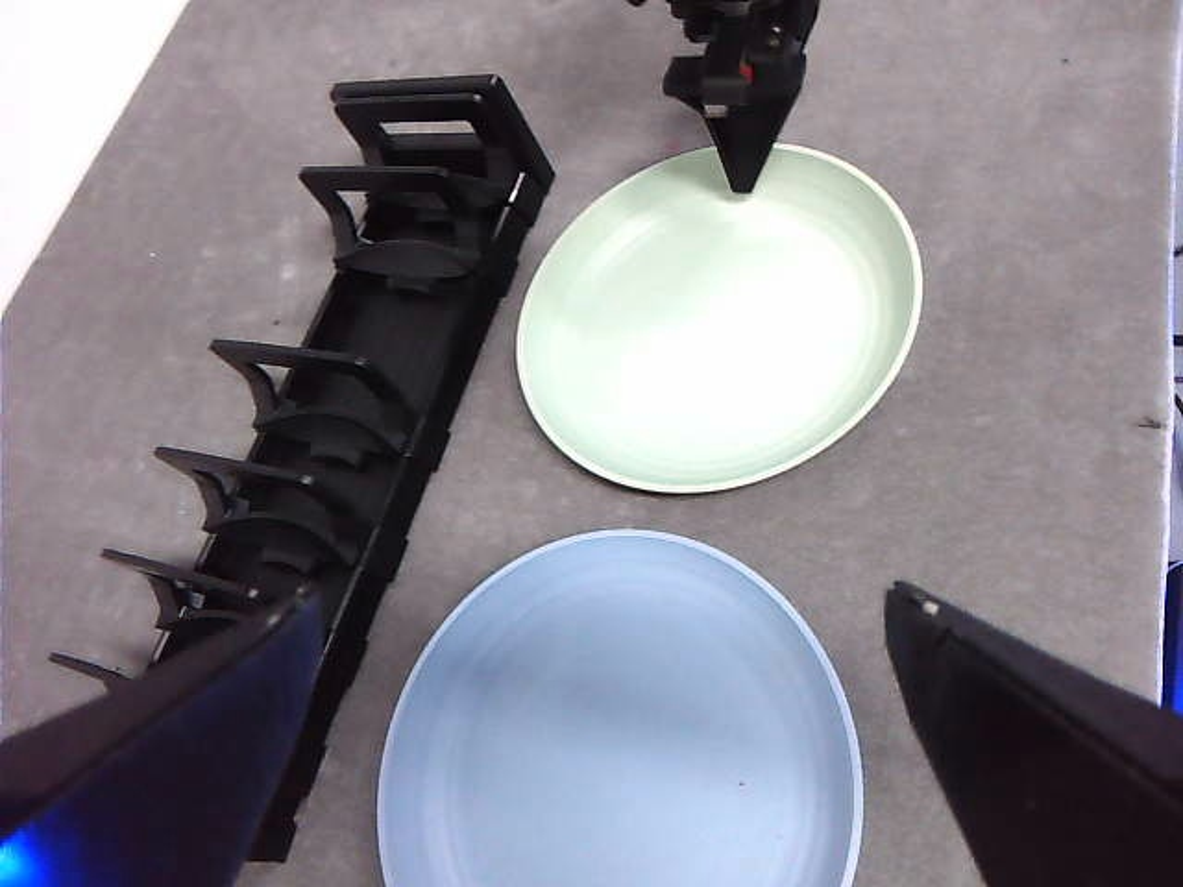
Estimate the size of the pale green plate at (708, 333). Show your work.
Physical size ≈ 20.4 cm
Edge pixels: (532, 411), (906, 224)
Size in the image = √((906 - 532)² + (411 - 224)²) = 418 px
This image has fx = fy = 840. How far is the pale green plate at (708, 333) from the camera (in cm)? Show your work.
Distance = focal length × physical size / size in the image = 840 × 20.4 / 418 = 41.0 cm
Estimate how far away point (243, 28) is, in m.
0.716
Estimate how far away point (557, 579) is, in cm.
38.5
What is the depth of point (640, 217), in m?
0.471
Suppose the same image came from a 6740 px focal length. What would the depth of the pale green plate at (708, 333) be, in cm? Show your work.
Distance = focal length × physical size / size in the image = 6740 × 20.4 / 418 = 328.9 cm
